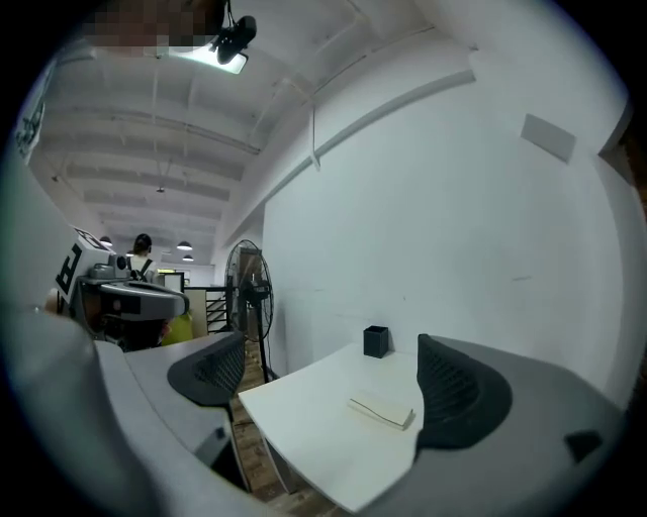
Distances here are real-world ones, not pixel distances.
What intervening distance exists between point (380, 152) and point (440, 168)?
380mm

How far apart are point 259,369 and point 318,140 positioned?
283.7cm

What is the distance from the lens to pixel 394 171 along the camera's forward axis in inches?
28.66

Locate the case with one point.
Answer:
[382,410]

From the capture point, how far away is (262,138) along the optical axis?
2136mm

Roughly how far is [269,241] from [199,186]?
326.3 centimetres

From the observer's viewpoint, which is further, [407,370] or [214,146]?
[214,146]

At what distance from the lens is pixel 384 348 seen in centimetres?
62.0

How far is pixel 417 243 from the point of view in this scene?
2.081 feet

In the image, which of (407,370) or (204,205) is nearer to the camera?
(407,370)

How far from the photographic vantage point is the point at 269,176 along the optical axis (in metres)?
1.820

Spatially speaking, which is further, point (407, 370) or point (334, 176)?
point (334, 176)

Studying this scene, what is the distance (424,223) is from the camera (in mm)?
617

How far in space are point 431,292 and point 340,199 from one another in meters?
0.778

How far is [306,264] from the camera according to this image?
1.182m

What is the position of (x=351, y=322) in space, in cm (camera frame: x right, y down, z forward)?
(14.9, 36.6, 84.2)

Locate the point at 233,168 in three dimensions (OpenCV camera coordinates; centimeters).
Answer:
(-211.1, -209.2, 288.9)

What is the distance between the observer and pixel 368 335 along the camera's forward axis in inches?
25.45
